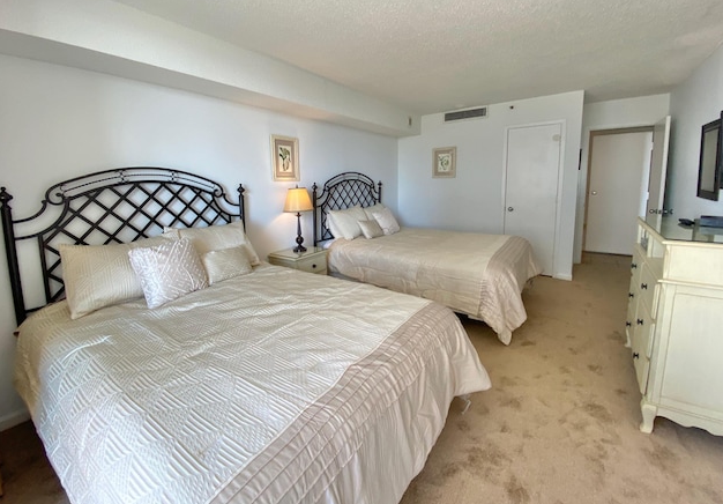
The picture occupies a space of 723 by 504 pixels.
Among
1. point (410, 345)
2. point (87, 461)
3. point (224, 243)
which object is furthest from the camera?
point (224, 243)

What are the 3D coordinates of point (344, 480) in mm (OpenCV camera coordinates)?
(-49, 665, 996)

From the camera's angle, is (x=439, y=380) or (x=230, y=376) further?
(x=439, y=380)

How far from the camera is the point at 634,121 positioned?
14.6 ft

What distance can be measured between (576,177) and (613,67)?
1.38 m

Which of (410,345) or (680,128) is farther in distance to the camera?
(680,128)

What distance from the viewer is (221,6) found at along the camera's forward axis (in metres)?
2.02

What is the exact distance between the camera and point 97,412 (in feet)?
3.59

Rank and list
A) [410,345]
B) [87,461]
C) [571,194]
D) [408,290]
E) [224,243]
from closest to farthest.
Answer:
[87,461] → [410,345] → [224,243] → [408,290] → [571,194]

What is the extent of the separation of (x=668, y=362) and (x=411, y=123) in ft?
13.7

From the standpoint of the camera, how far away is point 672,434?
5.99 ft

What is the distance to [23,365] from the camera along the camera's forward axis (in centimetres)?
175

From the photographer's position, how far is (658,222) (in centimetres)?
238

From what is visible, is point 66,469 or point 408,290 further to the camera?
point 408,290

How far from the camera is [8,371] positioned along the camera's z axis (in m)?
1.96

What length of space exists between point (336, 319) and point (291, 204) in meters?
1.94

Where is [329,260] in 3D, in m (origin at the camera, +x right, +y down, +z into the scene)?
(-0.35, 0.10, 3.79)

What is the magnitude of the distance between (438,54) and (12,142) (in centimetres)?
291

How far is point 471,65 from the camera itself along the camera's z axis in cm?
308

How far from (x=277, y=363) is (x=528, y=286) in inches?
146

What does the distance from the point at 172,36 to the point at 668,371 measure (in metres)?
3.47

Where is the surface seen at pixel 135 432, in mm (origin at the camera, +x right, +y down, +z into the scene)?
(-643, 515, 975)

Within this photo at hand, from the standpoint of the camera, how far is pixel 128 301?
2.01m
